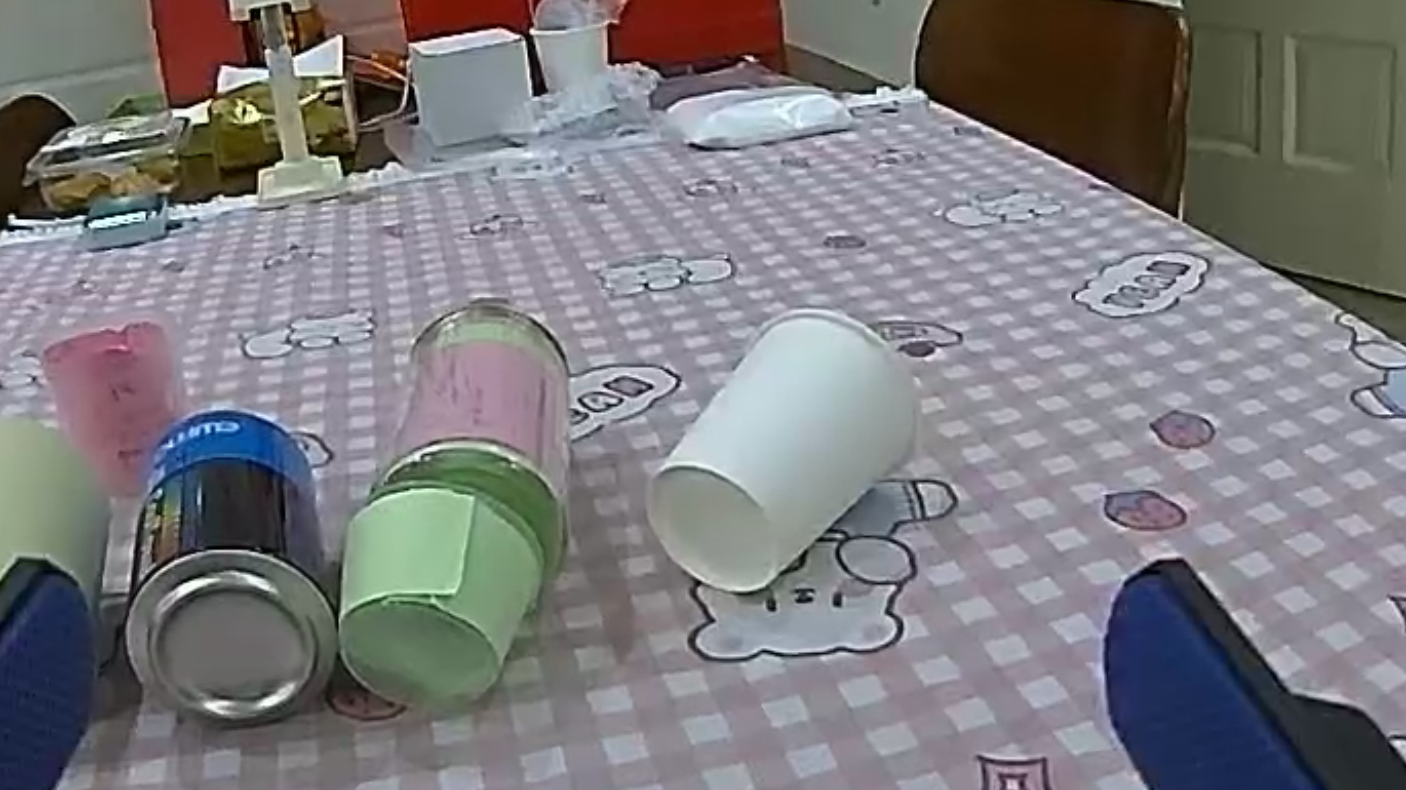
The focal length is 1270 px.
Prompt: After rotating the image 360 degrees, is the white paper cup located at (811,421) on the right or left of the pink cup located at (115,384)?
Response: right

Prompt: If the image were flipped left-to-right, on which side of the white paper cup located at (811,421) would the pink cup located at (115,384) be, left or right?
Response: right

